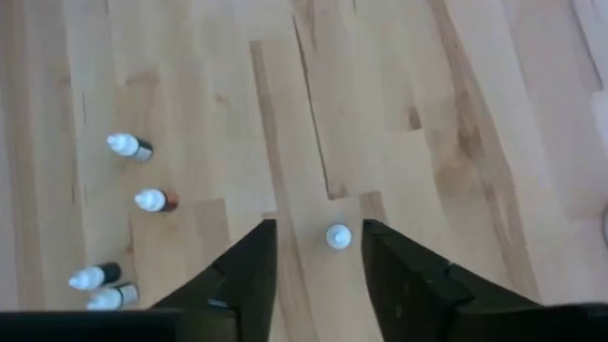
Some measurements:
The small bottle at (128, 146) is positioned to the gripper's left.
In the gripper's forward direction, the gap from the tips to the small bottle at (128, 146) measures 17.6 centimetres.
